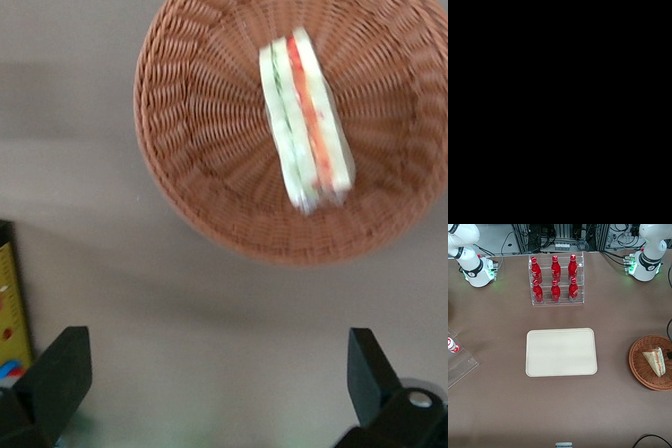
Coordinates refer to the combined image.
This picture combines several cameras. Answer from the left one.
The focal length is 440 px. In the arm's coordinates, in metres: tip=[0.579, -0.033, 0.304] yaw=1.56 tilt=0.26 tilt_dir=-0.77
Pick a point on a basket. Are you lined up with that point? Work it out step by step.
Basket: at (187, 199)
Where the gripper would land: (281, 176)
Offset right in the image: about -0.103 m
Offset up in the image: about -0.052 m
Image right, in the arm's axes = (cos(yaw), sin(yaw)) = (cos(1.56), sin(1.56)) = (0.011, 1.000)
Image up, in the arm's axes = (-sin(yaw), cos(yaw)) = (-1.000, 0.011)
Move = offset right * image right + offset up * image up = -0.103 * (0.011, 1.000) + (-0.052) * (-1.000, 0.011) = (0.051, -0.104) m
Goal = tip + move = (0.579, -0.033) + (0.051, -0.104) = (0.630, -0.137) m
Length of the move = sqrt(0.051^2 + (-0.104)^2) = 0.116 m
Lined up (within 0.02 m)? 0.116 >= 0.02, so no
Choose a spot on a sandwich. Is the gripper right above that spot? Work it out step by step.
Sandwich: at (305, 120)
Where the gripper would land: (281, 176)
Offset right in the image: about 0.016 m
Offset up in the image: about 0.039 m
Image right, in the arm's axes = (cos(yaw), sin(yaw)) = (cos(1.56), sin(1.56)) = (0.011, 1.000)
Image up, in the arm's axes = (-sin(yaw), cos(yaw)) = (-1.000, 0.011)
Move = offset right * image right + offset up * image up = 0.016 * (0.011, 1.000) + 0.039 * (-1.000, 0.011) = (-0.039, 0.016) m
Goal = tip + move = (0.579, -0.033) + (-0.039, 0.016) = (0.540, -0.017) m
Length of the move = sqrt((-0.039)^2 + 0.016^2) = 0.042 m
Lined up (within 0.02 m)? 0.042 >= 0.02, so no
